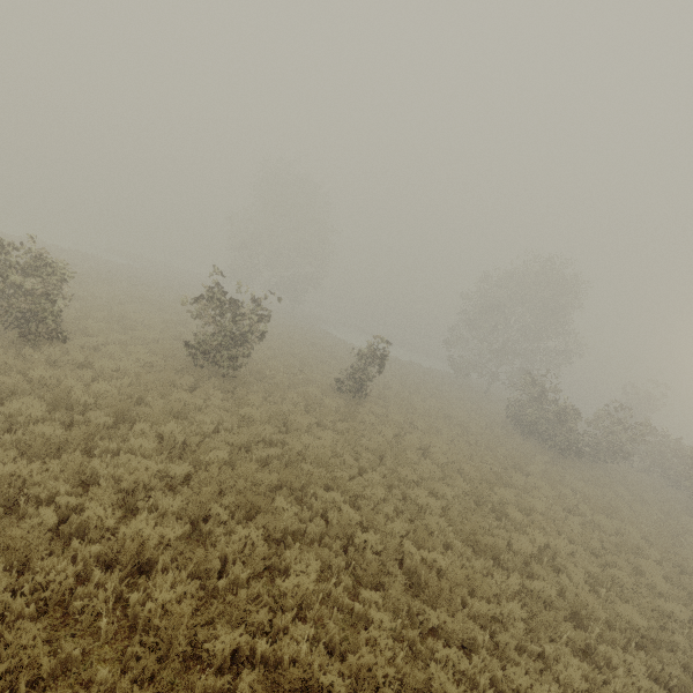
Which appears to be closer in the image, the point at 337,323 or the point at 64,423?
the point at 64,423

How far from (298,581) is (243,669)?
1.43 m

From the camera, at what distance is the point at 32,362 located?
32.4 ft

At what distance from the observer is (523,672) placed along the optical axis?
5560 mm

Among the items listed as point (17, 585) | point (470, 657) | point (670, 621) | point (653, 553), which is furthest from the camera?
point (653, 553)

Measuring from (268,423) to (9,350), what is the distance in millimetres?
7312

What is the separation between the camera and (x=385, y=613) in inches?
220

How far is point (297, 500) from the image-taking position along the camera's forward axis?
8542 mm

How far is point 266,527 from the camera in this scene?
6469 millimetres

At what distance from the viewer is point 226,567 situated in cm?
571

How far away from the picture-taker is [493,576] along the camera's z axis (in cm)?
801

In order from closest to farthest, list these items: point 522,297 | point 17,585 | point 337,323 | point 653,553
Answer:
point 17,585 < point 653,553 < point 522,297 < point 337,323

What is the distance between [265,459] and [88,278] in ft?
65.1

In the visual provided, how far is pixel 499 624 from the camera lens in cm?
660

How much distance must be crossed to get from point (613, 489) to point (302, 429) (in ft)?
55.9

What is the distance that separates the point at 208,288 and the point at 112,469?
7.41 meters

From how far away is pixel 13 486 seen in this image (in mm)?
5596

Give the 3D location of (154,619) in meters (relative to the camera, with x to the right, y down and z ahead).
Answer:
(-2.09, 2.97, 3.99)

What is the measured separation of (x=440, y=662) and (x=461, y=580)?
174 centimetres

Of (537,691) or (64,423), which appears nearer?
(537,691)

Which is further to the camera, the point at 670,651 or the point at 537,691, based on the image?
the point at 670,651

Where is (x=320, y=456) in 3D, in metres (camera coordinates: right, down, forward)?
(-0.72, 3.01, 10.05)

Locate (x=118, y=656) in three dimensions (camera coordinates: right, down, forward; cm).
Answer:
(-263, 357, 422)
